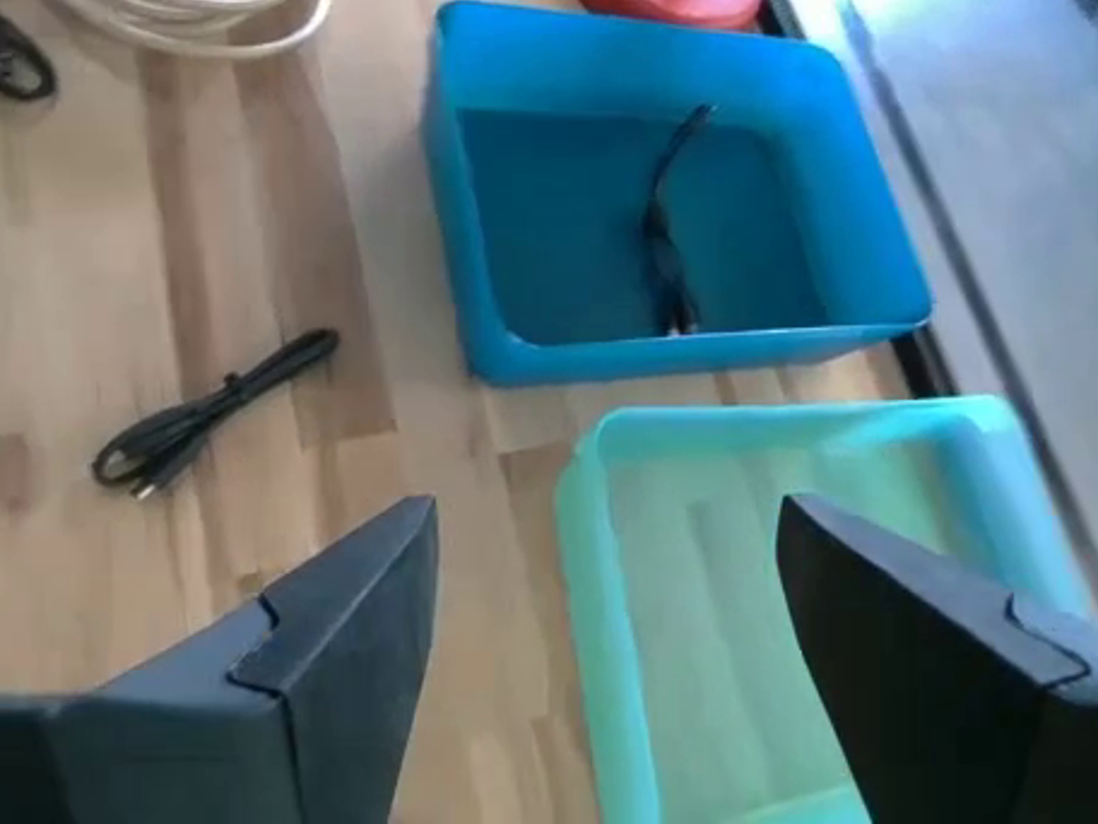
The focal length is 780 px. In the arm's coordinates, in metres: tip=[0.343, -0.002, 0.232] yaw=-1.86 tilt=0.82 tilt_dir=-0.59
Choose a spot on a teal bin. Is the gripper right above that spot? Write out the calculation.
Teal bin: pixel (716, 750)
Where the gripper would land: (395, 663)
Error right in the image ~ 0.152 m
Error up in the image ~ -0.035 m
Image right, in the arm's axes = (cos(yaw), sin(yaw)) = (cos(-1.86), sin(-1.86)) = (-0.285, -0.958)
Image up, in the arm's axes = (-sin(yaw), cos(yaw)) = (0.958, -0.285)
Move = error right * image right + error up * image up = 0.152 * (-0.285, -0.958) + (-0.035) * (0.958, -0.285) = (-0.077, -0.136) m
New position = tip + move = (0.343, -0.002) + (-0.077, -0.136) = (0.266, -0.138) m
Length of the move = sqrt((-0.077)**2 + (-0.136)**2) = 0.156 m
Lined up (within 0.02 m)? 0.156 >= 0.02, so no
